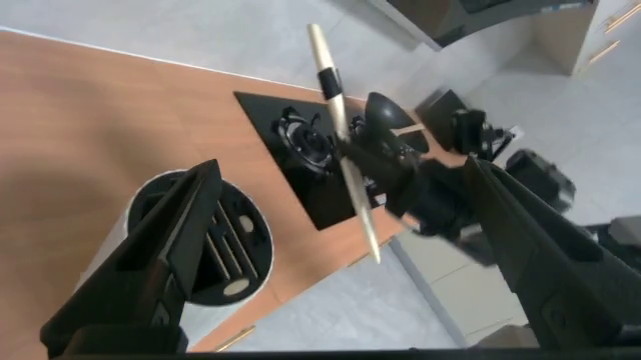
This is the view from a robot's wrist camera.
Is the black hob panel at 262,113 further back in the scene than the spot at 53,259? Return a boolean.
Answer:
True
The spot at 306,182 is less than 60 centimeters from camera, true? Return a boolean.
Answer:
False
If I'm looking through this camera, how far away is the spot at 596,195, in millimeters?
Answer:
1847 millimeters.
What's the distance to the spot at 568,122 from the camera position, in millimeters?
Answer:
1867 millimeters.
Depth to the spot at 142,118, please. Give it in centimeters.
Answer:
60.5 centimeters.
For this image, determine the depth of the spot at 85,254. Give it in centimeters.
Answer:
40.7 centimeters.
